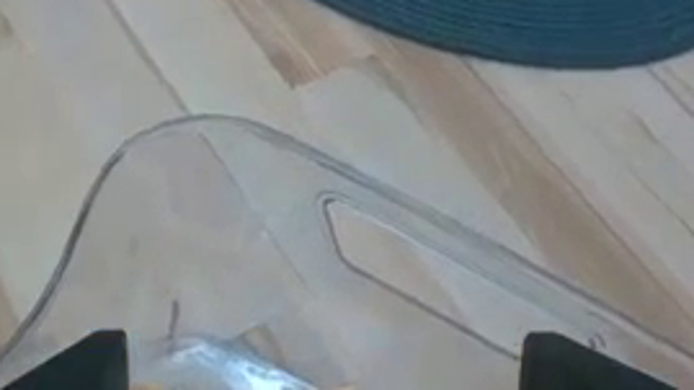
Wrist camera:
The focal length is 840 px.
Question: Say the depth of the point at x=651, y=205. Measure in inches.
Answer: 14.5 inches.

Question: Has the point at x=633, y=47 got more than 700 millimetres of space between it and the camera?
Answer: No.

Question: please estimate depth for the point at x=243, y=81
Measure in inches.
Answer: 13.8 inches.

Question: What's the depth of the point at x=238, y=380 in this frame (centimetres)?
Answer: 28.4 centimetres.

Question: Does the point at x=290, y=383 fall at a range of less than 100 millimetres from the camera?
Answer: No.

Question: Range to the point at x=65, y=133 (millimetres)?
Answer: 317 millimetres.

